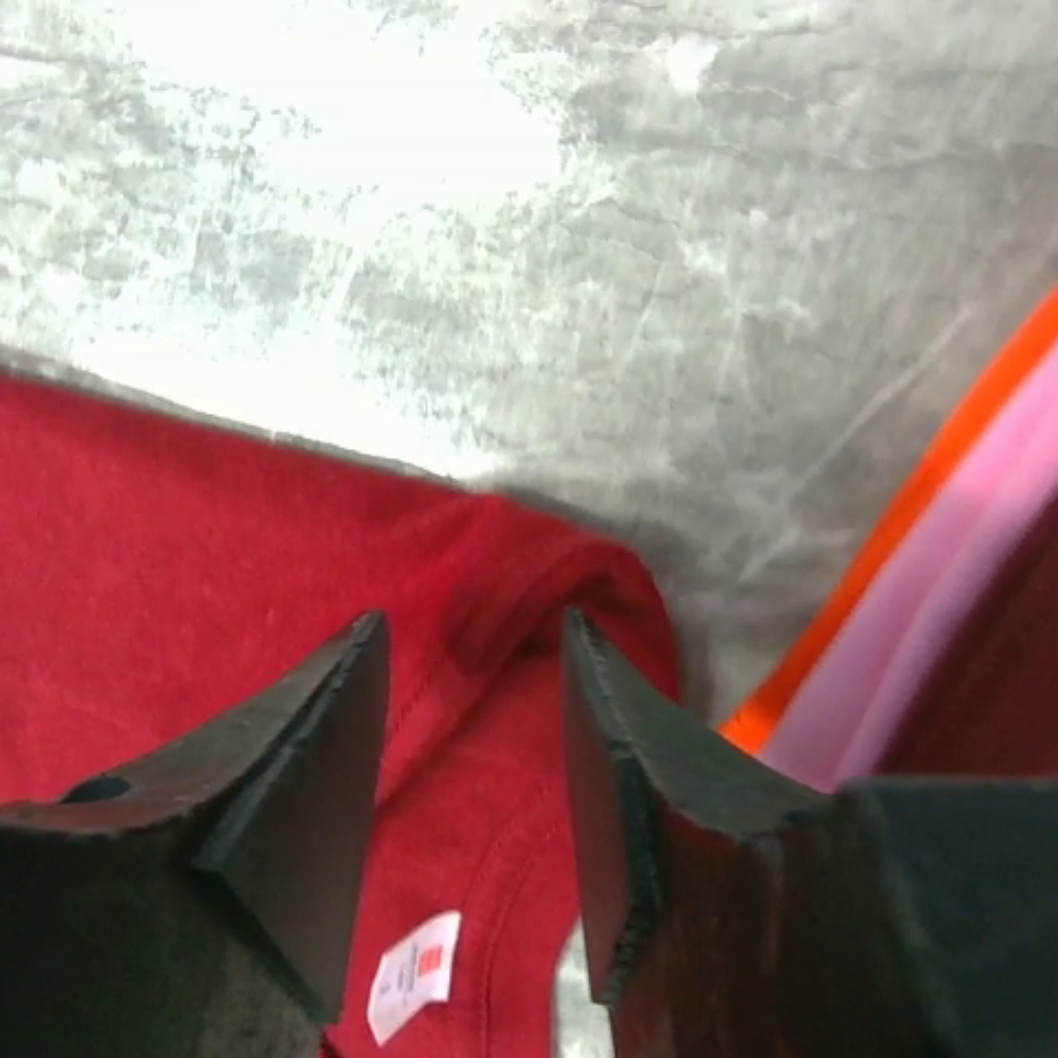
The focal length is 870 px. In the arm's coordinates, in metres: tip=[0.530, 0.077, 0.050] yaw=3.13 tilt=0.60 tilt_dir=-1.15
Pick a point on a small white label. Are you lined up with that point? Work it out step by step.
Small white label: at (413, 970)
Spot straight below the gripper: (501, 591)
Error right in the picture ~ -0.026 m
Error up in the picture ~ -0.112 m
Picture right, in the arm's axes = (cos(yaw), sin(yaw)) = (cos(3.13), sin(3.13)) = (-1.000, 0.012)
Picture up, in the arm's axes = (-sin(yaw), cos(yaw)) = (-0.012, -1.000)
Move = error right * picture right + error up * picture up = -0.026 * (-1.000, 0.012) + (-0.112) * (-0.012, -1.000) = (0.027, 0.112) m
New position = tip + move = (0.530, 0.077) + (0.027, 0.112) = (0.557, 0.189) m
Length of the move = sqrt(0.027**2 + 0.112**2) = 0.115 m
Lined up (within 0.02 m)? 0.115 >= 0.02, so no
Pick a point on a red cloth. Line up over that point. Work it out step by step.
Red cloth: at (36, 578)
Spot straight below the gripper: (501, 591)
Error right in the picture ~ -0.120 m
Error up in the picture ~ -0.014 m
Picture right, in the arm's axes = (cos(yaw), sin(yaw)) = (cos(3.13), sin(3.13)) = (-1.000, 0.012)
Picture up, in the arm's axes = (-sin(yaw), cos(yaw)) = (-0.012, -1.000)
Move = error right * picture right + error up * picture up = -0.120 * (-1.000, 0.012) + (-0.014) * (-0.012, -1.000) = (0.120, 0.013) m
New position = tip + move = (0.530, 0.077) + (0.120, 0.013) = (0.650, 0.090) m
Length of the move = sqrt(0.120**2 + 0.013**2) = 0.121 m
Already lined up (within 0.02 m)? 0.121 >= 0.02, so no
